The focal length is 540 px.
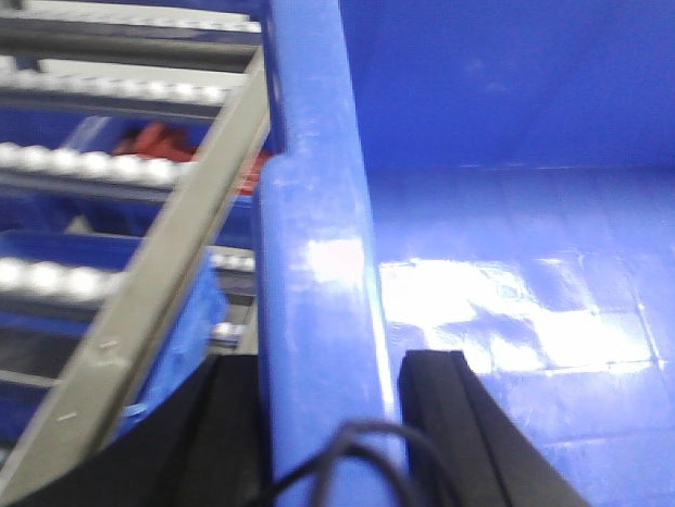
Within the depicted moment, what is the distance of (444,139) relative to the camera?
302 millimetres

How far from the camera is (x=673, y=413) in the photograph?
0.281 m

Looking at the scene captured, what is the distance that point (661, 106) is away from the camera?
0.306 m

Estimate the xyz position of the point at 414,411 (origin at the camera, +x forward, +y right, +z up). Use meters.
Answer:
(0.091, 0.013, -0.026)

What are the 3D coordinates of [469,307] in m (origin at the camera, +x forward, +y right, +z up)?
(0.284, 0.069, -0.028)

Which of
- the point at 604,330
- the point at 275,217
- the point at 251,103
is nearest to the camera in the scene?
the point at 275,217

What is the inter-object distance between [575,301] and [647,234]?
0.076 meters

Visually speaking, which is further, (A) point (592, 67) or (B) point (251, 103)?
(B) point (251, 103)

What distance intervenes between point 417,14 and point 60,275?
383 millimetres

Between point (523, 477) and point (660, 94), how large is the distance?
0.957 feet

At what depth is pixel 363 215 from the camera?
0.354 ft

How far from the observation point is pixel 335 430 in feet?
0.277

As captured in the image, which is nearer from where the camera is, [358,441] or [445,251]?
[358,441]

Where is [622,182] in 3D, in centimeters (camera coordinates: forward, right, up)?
(34.7, 18.1, 4.6)

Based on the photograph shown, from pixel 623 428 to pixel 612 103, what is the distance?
0.169 meters

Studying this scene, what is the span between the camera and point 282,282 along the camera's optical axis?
95mm

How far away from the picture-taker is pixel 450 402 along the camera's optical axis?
90 mm

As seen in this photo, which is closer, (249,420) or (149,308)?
(249,420)

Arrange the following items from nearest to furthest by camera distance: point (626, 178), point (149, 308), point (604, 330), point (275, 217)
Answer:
point (275, 217) < point (604, 330) < point (626, 178) < point (149, 308)

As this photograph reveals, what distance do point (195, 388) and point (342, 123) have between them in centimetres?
5.9

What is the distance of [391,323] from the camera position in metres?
0.288

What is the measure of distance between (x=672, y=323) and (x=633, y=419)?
65 mm

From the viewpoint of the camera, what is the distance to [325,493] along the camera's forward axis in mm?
79
